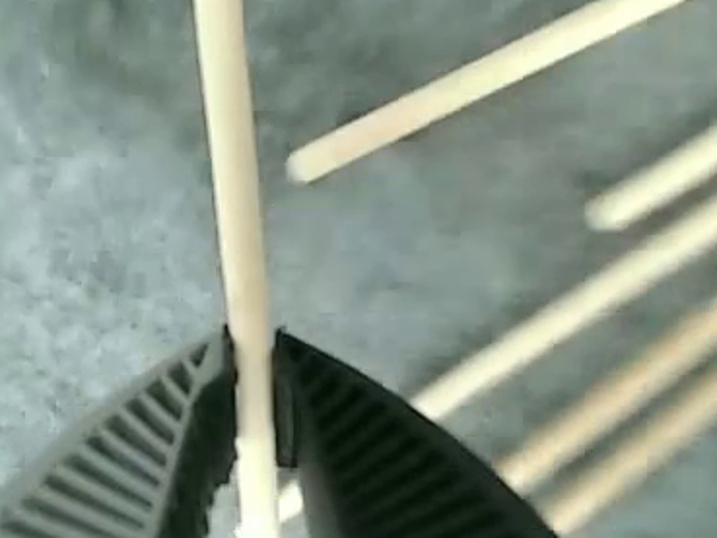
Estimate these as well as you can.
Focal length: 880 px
Question: What's the distance to pixel x=492, y=255 from the camera position? (in centimetres)
Answer: 16.7

Question: Tell me the distance between the camera and pixel x=251, y=68. (in centimetres)
Answer: 16.1

Question: Estimate the distance from the camera to pixel x=136, y=270. (in centimetres)
Answer: 17.7

Question: what is distance of pixel x=663, y=469 to the camera
(in centimetres)
Answer: 17.6

Question: which is deeper pixel x=175, y=412 or pixel x=589, y=406
Answer: pixel x=589, y=406

Question: Tell me the distance between the camera and pixel x=111, y=323. (in centimetres)
Answer: 18.2

Question: Between pixel x=175, y=412 and pixel x=136, y=270, how far is it? (in centimetres)
Answer: 7.4

Question: How far is pixel x=589, y=406 to pixel x=111, y=323? (in centimetres)
Answer: 9.7

